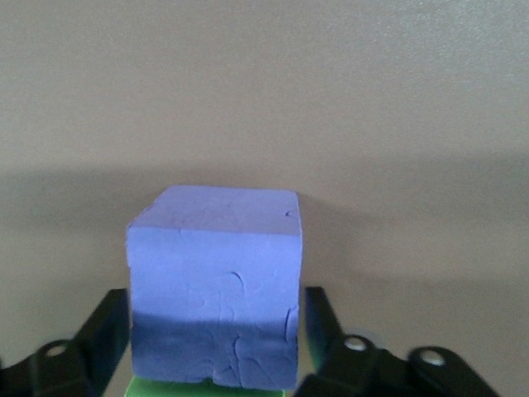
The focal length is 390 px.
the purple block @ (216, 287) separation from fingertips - 38 millimeters
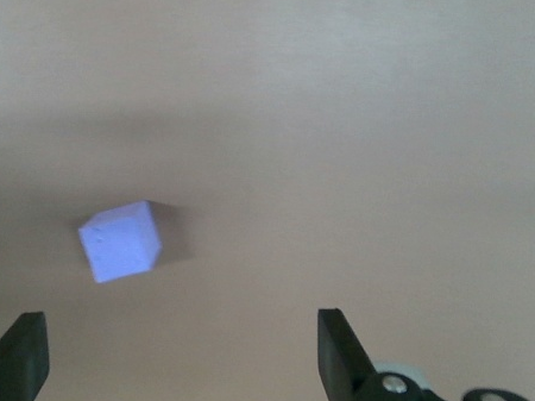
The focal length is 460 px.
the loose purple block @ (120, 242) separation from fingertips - 316 millimeters
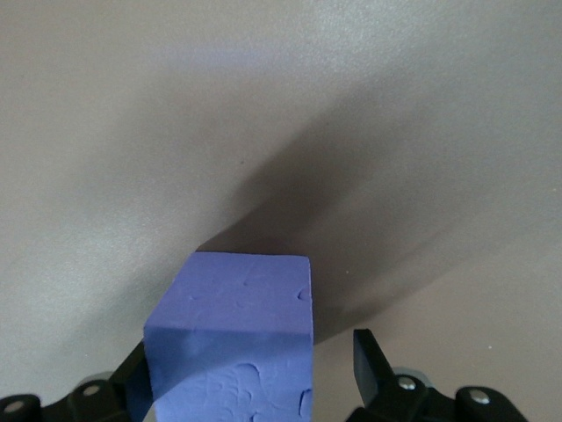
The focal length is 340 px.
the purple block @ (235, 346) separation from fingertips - 46 millimeters
